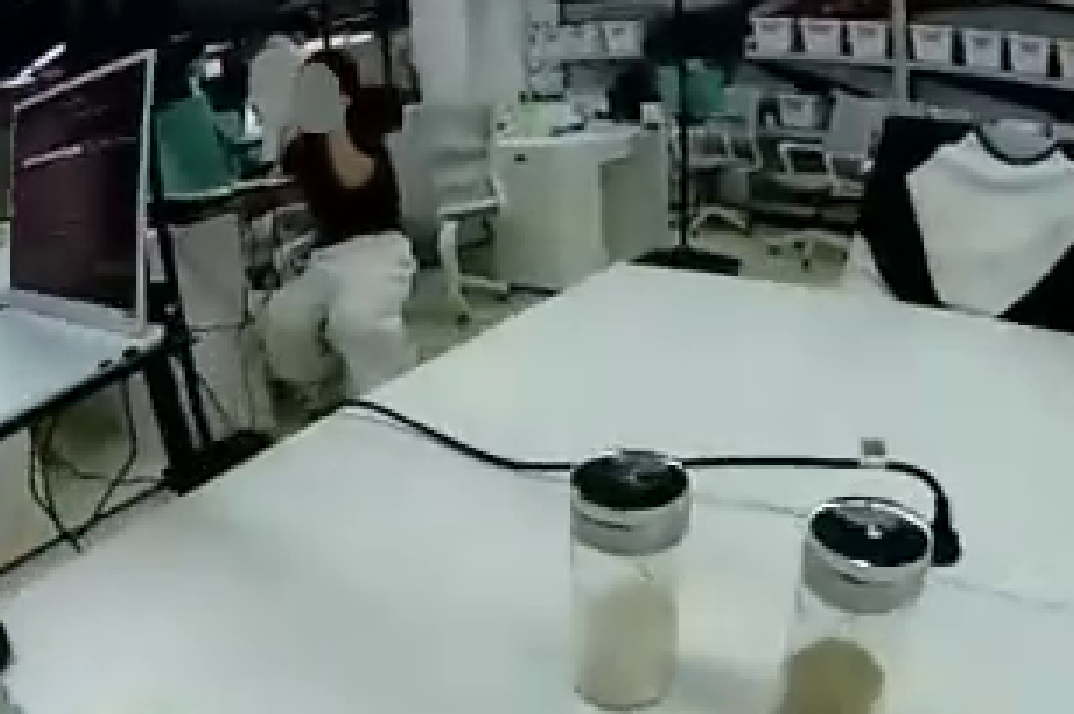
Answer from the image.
the bottle located at x=627, y=498 est. width - 4.4cm
Euclidean distance the bottle located at x=627, y=498 to the monitor located at x=82, y=131 - 60.7cm
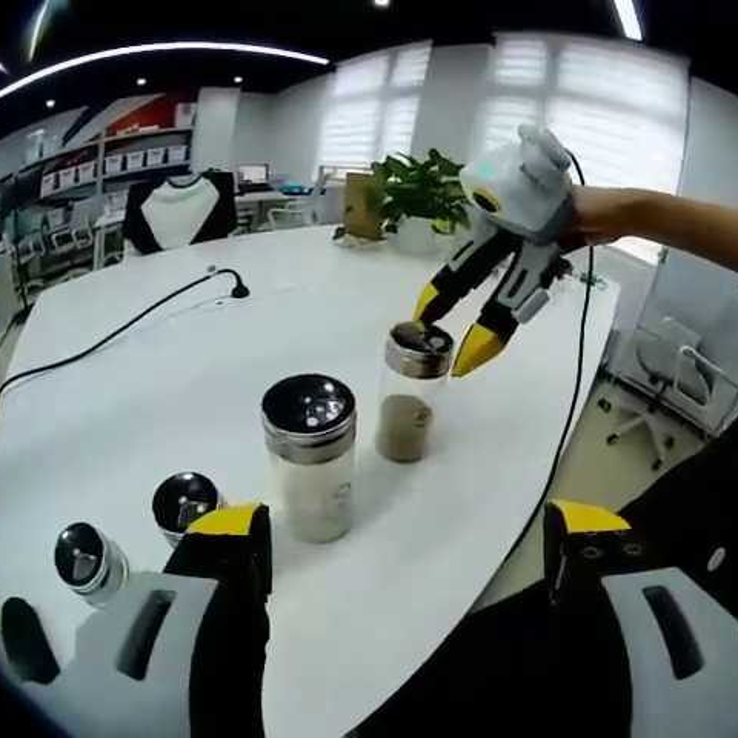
the seasoning bottle located at x=418, y=349 est. width - 4.4cm
Euclidean distance the seasoning bottle located at x=418, y=349 to the potted plant located at x=422, y=203 - 84.2cm
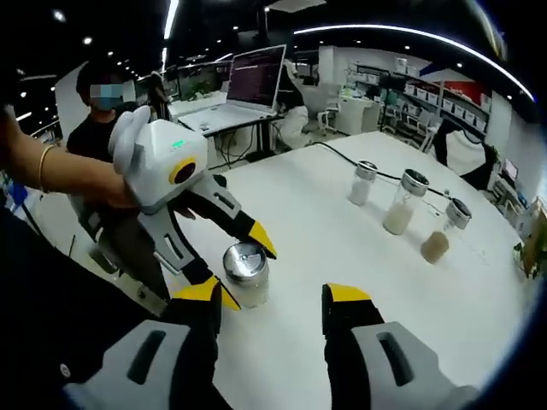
the shiny steel cap located at x=245, y=262 est. width - 4.2cm
Euclidean distance the shiny steel cap located at x=245, y=262 to the laptop located at x=255, y=74 - 62.8cm
